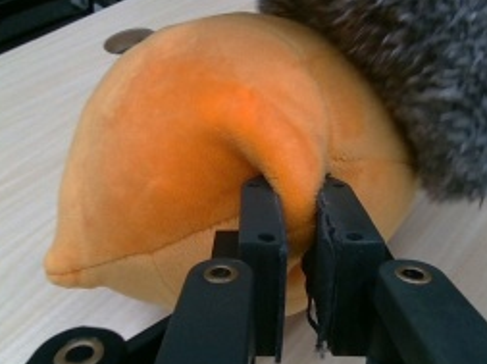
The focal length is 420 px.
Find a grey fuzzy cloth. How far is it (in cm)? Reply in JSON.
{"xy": [484, 39], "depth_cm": 12.1}
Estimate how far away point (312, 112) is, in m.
0.10
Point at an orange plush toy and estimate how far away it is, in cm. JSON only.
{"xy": [231, 101], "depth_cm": 9.8}
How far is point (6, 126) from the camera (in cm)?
30.8
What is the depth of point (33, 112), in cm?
31.7
